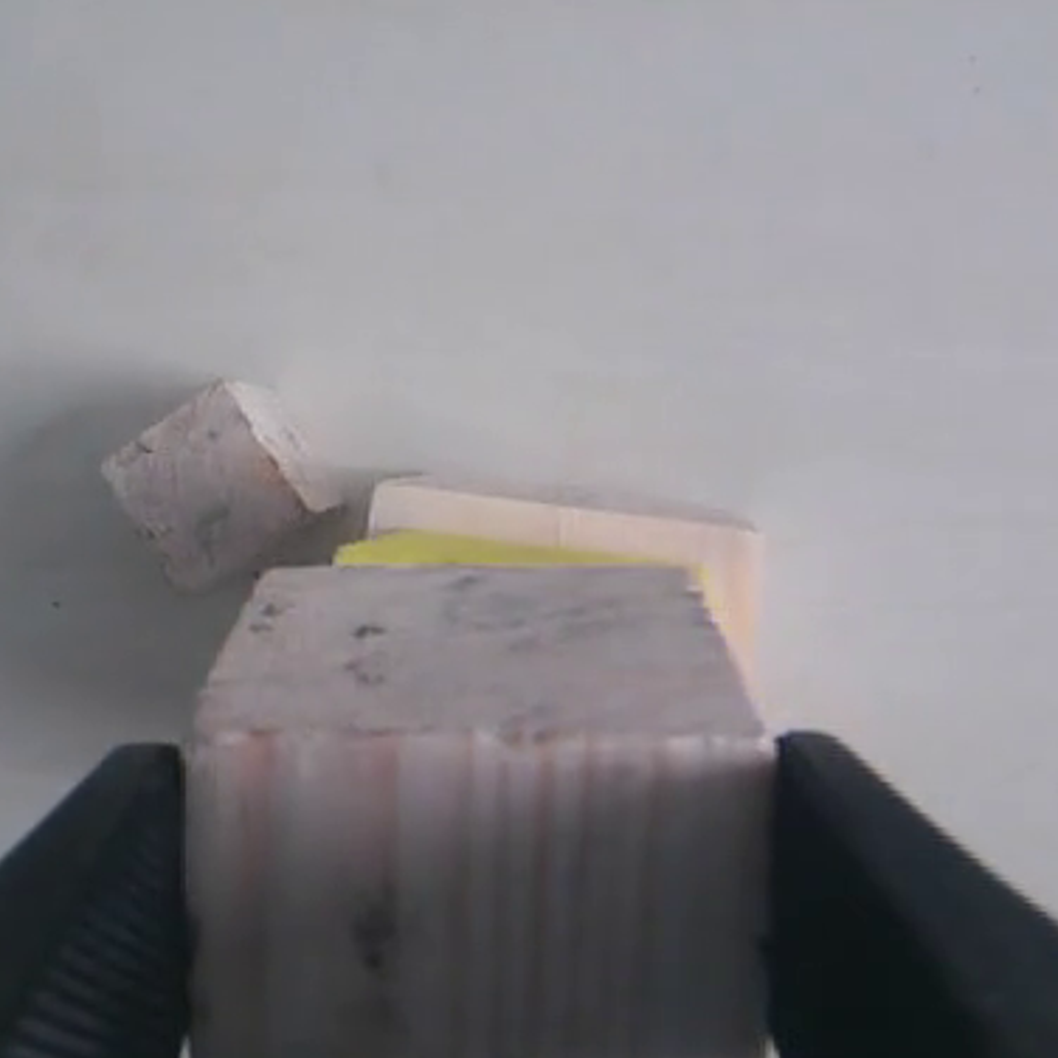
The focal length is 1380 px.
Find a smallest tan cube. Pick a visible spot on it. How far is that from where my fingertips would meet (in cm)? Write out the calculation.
Where the fingertips would meet: at (475, 849), depth ≈ 12.0 cm
Smallest tan cube: at (212, 479), depth ≈ 33.4 cm
Forward = object depth − fingertip depth = 33.4 − 12.0 = 21.4 cm
Right of the fingertips ≈ -6.1 cm
Down from the fingertips ≈ -2.9 cm
Straight-line distance = √(forward² + right² + down²) = √(21.4² + (-6.1)² + (-2.9)²) = 22.4 cm
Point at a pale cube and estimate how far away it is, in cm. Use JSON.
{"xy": [631, 533], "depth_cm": 27.5}
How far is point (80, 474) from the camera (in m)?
0.385
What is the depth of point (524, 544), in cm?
27.7
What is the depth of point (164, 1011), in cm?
10.3
